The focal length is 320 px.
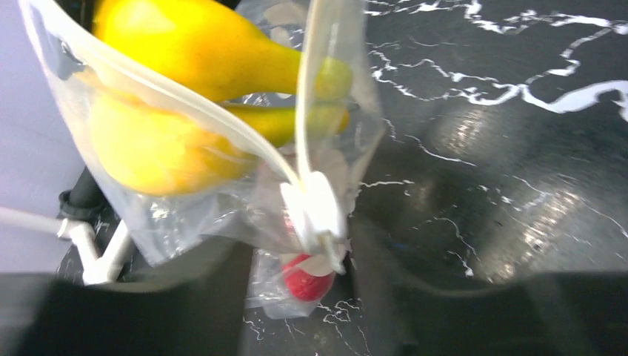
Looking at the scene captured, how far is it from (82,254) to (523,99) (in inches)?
23.55

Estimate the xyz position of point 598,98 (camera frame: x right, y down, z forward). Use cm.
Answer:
(14.9, -4.3, 16.3)

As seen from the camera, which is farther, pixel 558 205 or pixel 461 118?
pixel 461 118

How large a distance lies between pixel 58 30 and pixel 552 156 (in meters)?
0.213

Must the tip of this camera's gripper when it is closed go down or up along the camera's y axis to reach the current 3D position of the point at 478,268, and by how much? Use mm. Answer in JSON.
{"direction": "down", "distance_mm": 29}

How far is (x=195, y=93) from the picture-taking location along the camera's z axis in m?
0.083

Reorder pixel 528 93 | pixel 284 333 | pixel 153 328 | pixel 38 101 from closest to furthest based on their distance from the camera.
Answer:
pixel 153 328 < pixel 528 93 < pixel 284 333 < pixel 38 101

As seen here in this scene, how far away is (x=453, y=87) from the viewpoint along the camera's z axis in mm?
218

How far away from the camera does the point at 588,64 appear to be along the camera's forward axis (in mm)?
171

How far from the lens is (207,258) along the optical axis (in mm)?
90

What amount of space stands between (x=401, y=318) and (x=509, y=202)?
135mm

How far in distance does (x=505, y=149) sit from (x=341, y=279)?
5.16 inches

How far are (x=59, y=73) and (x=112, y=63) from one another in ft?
0.067

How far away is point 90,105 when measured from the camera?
0.099 meters

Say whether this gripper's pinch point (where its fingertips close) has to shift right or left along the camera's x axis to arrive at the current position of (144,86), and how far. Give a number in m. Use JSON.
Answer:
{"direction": "left", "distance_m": 0.041}

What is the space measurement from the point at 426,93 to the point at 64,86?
0.212 metres

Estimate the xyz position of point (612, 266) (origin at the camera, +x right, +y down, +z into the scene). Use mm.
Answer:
(133, 37, 139)

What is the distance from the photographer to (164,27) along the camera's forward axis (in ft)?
0.263

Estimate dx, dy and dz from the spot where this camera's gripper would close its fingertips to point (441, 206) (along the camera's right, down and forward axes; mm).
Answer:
(84, -2, 46)

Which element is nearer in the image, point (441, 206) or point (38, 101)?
point (441, 206)

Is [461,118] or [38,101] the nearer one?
[461,118]

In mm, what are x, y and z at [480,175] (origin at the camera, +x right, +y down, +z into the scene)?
(101, -3, 188)

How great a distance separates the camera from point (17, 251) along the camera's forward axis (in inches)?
23.72

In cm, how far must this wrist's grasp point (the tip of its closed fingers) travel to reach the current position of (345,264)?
8.8

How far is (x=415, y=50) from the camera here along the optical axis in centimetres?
25.0

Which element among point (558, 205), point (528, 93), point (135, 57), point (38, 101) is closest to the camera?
point (135, 57)

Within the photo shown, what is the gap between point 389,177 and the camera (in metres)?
0.226
